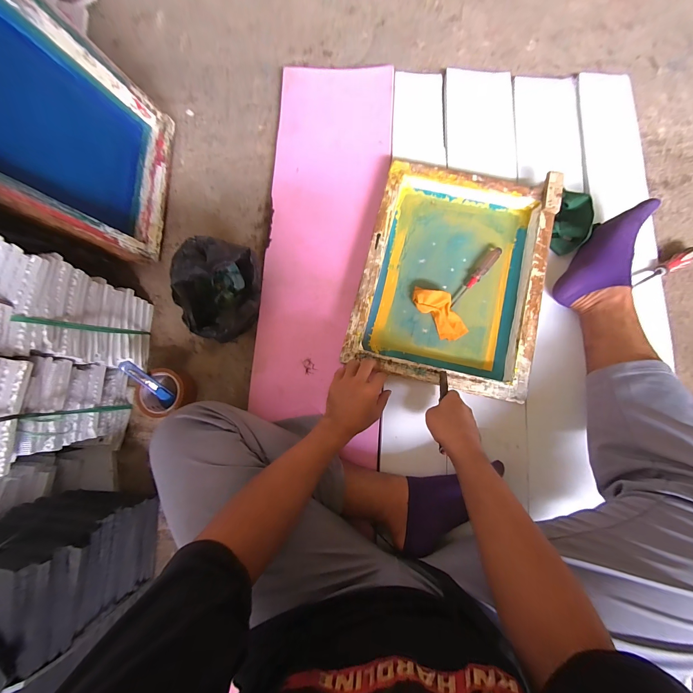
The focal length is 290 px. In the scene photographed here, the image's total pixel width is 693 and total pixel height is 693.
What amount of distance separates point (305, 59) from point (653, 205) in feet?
2.720

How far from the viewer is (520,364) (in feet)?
1.851

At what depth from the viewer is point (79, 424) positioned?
511mm

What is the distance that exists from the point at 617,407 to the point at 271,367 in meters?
0.621

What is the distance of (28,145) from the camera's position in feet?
1.648

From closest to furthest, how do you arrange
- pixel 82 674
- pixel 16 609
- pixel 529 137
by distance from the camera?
pixel 82 674 → pixel 16 609 → pixel 529 137

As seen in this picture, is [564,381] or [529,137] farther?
[529,137]

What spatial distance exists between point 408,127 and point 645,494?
0.817 metres

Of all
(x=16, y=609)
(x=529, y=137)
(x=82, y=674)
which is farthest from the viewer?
(x=529, y=137)

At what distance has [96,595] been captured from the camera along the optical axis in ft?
1.460

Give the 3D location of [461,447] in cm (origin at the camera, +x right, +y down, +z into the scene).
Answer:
(16.3, 14.3, 41.6)

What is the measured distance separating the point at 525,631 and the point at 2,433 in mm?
671

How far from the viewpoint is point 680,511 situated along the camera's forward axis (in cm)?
37.2

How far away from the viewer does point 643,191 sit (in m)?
0.633

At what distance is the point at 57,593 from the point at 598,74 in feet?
4.601

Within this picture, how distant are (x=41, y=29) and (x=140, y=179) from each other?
0.771ft

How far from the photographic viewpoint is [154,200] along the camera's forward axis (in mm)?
652

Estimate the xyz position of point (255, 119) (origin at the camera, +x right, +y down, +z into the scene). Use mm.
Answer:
(-222, -557, 720)

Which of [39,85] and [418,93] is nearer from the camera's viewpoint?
[39,85]

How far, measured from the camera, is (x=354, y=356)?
1.902 ft

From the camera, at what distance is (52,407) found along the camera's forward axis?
1.510 feet

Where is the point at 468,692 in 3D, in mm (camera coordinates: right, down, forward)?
(107, 304, 257)
